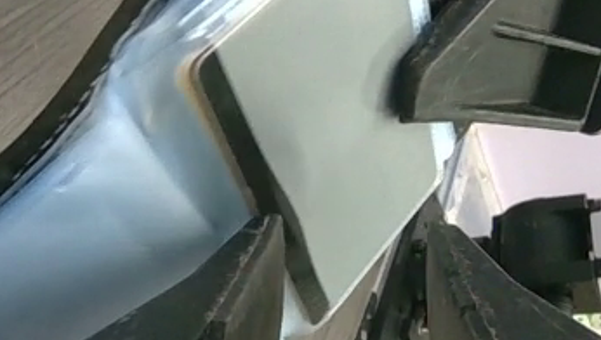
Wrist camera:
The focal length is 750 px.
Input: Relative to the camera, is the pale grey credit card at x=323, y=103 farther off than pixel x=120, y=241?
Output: yes
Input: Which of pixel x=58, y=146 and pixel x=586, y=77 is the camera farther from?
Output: pixel x=586, y=77
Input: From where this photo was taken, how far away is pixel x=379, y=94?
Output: roughly 16.6cm
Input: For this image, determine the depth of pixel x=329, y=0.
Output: roughly 14.1cm
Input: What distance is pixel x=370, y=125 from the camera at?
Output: roughly 16.8cm
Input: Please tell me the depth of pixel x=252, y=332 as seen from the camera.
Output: roughly 10.6cm
